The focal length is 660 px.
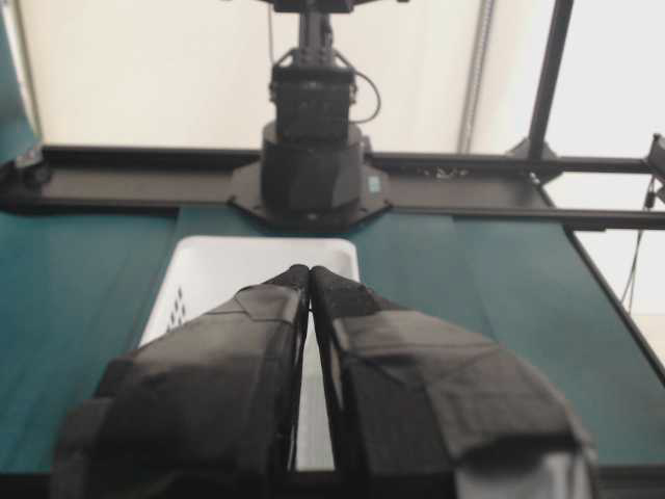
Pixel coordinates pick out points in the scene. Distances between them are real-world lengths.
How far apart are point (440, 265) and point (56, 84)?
100.2 centimetres

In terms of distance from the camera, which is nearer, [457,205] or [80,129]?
[457,205]

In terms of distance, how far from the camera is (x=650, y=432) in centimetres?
50.3

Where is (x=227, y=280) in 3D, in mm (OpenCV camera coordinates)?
(-75, 28, 533)

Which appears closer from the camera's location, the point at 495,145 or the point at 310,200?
the point at 310,200

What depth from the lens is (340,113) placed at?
70.6cm

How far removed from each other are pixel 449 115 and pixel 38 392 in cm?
99.0

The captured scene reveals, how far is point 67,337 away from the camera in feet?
1.93

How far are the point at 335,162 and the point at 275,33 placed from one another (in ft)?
2.11

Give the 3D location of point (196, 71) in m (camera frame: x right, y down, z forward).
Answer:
(-0.247, -0.347, 1.317)

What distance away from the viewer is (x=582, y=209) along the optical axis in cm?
79.2

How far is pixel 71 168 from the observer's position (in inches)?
34.83

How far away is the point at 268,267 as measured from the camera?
531mm

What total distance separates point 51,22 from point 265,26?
0.42m

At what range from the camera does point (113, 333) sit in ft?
1.94

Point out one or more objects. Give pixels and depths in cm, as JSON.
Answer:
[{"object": "basket", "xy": [223, 274], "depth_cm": 53.0}]

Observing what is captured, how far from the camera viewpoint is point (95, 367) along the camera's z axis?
0.55m

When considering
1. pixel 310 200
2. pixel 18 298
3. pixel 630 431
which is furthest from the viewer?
pixel 310 200
